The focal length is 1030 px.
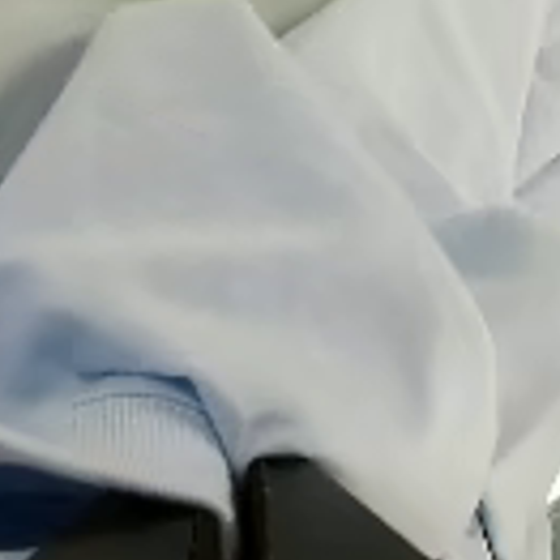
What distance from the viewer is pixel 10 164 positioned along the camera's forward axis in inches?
8.70

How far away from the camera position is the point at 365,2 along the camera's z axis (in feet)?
0.976

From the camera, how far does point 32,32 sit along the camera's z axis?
220 mm

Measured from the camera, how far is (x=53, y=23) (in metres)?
0.224

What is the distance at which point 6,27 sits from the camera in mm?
215

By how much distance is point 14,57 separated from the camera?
21.8 cm
